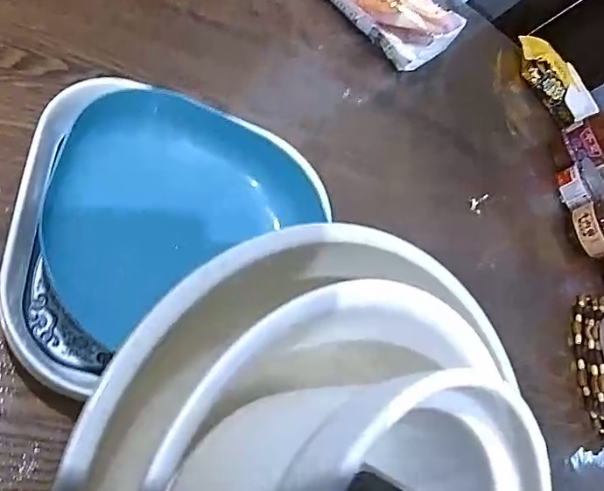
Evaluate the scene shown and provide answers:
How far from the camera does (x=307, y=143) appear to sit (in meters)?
0.335

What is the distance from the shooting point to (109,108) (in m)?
0.219

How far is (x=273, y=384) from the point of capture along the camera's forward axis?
0.345 feet

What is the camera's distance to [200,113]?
244 millimetres

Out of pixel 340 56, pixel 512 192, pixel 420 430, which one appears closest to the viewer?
pixel 420 430

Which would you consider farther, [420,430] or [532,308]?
[532,308]

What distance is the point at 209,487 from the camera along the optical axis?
8.5 centimetres

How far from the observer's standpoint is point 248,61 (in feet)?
1.105

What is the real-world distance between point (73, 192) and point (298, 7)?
0.285 metres

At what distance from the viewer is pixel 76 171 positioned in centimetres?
20.4

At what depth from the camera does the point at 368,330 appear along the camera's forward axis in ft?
0.366

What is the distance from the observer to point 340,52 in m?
0.412

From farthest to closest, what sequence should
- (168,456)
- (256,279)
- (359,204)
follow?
(359,204), (256,279), (168,456)

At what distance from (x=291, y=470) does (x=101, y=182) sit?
0.169 m

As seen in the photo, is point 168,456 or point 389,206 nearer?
point 168,456

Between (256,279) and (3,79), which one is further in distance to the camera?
(3,79)

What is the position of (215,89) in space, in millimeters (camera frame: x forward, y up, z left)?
(307, 93, 47)

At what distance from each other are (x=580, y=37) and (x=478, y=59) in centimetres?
313.6

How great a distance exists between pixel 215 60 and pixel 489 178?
0.285 meters

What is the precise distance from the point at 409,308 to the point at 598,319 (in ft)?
1.558

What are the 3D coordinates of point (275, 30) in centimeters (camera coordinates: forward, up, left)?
(37.4, 15.9, 1.2)

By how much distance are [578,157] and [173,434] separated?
26.45 inches

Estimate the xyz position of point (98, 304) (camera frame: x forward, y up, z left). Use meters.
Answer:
(0.191, -0.021, 0.076)
